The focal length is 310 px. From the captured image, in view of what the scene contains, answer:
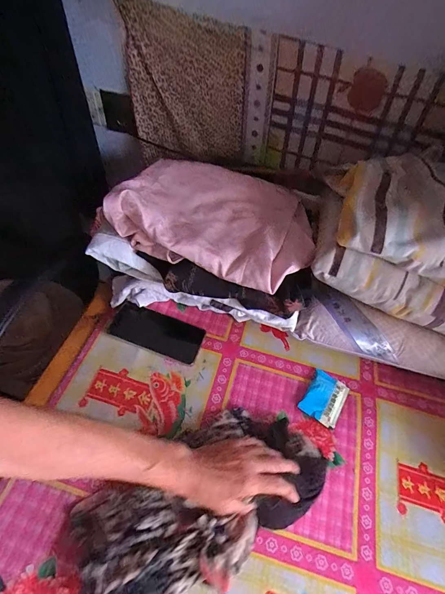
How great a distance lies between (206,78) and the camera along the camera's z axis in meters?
0.672

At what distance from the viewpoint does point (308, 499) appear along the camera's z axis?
41.9 centimetres

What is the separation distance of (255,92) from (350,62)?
0.601ft

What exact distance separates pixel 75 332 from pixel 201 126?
541 millimetres

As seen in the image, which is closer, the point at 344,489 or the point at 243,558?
the point at 243,558

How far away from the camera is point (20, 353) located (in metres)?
0.722

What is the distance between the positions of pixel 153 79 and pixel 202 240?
437 millimetres

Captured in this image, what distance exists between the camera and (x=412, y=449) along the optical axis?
1.629 ft

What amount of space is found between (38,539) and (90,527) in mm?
63

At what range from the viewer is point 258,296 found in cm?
52.2

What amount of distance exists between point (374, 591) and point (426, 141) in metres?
0.753

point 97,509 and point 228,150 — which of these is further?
point 228,150

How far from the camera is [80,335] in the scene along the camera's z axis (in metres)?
0.568

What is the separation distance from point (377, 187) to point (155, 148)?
1.746ft

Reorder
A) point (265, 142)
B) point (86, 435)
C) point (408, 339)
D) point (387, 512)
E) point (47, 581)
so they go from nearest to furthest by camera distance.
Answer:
point (86, 435)
point (47, 581)
point (387, 512)
point (408, 339)
point (265, 142)

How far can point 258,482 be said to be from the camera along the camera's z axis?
0.393m

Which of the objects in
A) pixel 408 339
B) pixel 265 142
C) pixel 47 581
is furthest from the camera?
pixel 265 142

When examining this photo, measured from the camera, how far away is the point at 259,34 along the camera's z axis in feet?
1.926

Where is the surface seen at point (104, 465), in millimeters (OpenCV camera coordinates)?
(-123, 175, 327)

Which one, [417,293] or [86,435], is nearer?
[86,435]

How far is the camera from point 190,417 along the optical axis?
499mm

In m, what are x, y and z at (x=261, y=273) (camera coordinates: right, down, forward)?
(0.061, -0.037, 0.490)

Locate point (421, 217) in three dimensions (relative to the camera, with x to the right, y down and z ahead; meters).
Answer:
(0.292, -0.116, 0.461)
